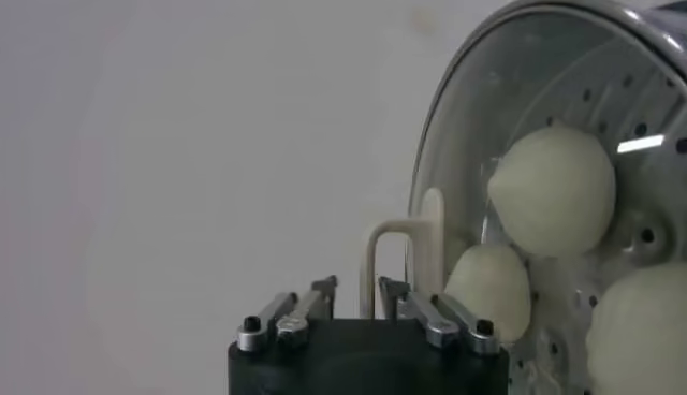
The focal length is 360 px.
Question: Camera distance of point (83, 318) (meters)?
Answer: Around 0.56 meters

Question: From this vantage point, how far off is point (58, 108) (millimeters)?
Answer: Around 567 millimeters

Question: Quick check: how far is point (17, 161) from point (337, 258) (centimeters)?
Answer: Around 54 centimeters

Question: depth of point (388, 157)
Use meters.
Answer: Around 0.58 meters

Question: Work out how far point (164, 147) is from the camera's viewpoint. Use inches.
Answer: Around 22 inches

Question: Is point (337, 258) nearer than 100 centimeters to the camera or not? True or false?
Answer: True

